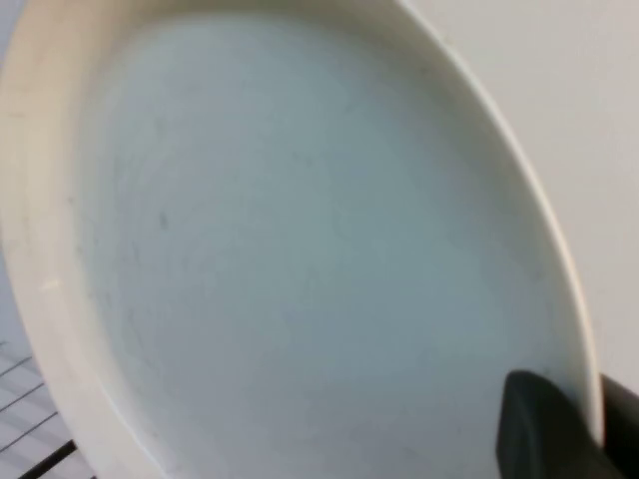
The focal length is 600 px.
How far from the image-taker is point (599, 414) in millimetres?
99

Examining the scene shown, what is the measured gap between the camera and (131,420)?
0.24 metres

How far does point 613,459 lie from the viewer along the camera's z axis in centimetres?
9.4

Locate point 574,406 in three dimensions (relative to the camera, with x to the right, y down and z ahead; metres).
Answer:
(0.043, 0.027, 0.101)

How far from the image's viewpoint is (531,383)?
10.5 centimetres

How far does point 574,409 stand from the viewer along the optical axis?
9.6 centimetres

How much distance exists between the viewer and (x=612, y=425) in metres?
0.10

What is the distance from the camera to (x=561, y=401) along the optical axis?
9.8 centimetres

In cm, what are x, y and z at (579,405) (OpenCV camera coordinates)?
(4.5, 2.7, 10.2)

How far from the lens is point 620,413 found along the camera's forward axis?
95 millimetres

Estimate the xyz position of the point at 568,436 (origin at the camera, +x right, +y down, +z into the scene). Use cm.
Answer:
(3.7, 2.7, 8.7)

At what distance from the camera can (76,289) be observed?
23.2cm

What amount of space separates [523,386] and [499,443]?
0.058ft
